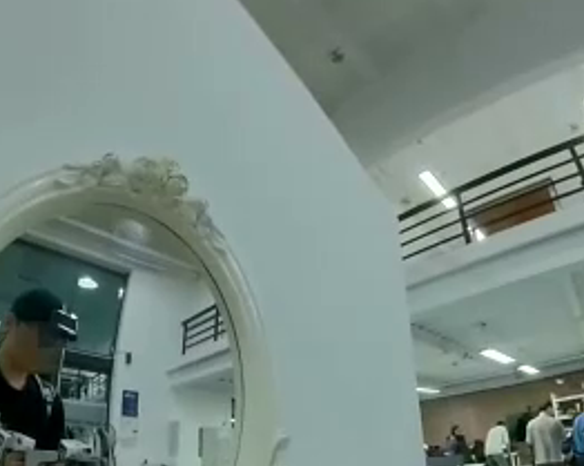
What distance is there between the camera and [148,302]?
0.550 metres

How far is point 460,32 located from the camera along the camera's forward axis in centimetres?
386.7

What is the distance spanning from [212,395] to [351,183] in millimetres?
846

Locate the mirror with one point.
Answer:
[70, 420]

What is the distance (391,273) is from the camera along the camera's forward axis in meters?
1.141

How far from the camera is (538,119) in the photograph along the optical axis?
3.957 meters

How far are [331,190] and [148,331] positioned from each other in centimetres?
68.2

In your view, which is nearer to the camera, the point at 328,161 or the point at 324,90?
the point at 328,161

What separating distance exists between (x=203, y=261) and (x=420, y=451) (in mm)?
820

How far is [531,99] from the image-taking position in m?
3.806

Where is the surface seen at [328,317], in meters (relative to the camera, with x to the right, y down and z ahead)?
(0.082, 0.198, 0.786)

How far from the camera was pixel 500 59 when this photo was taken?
141.55 inches

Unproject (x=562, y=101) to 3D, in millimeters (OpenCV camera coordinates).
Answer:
(3392, -2048, 3685)

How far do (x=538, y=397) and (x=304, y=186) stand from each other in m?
5.498

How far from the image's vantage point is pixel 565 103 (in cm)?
369.3

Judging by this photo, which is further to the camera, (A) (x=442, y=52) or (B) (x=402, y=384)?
(A) (x=442, y=52)

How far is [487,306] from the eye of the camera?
2987mm

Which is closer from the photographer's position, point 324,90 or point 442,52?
point 442,52
